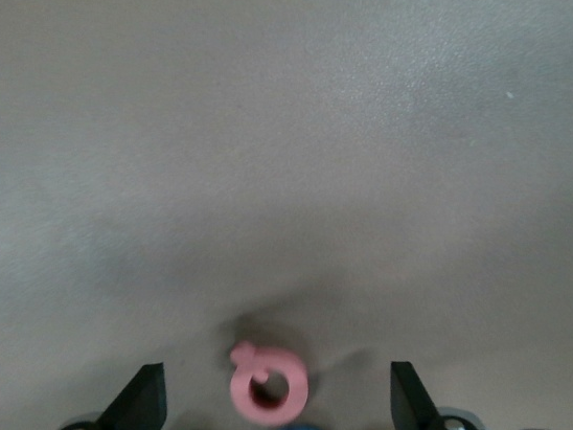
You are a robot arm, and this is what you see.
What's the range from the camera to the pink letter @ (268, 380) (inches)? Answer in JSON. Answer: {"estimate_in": 6.9}
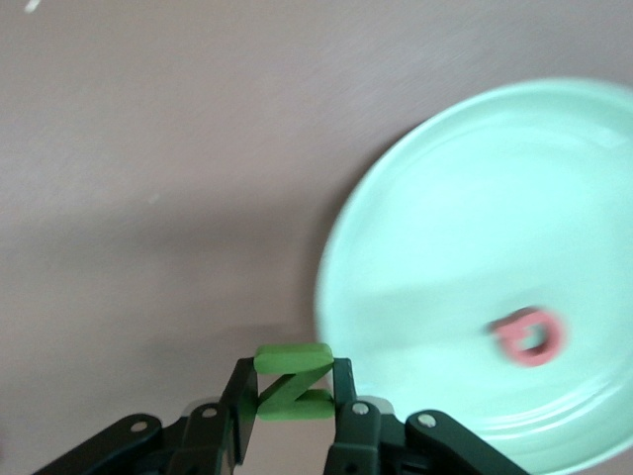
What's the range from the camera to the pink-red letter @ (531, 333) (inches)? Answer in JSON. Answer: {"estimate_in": 8.0}
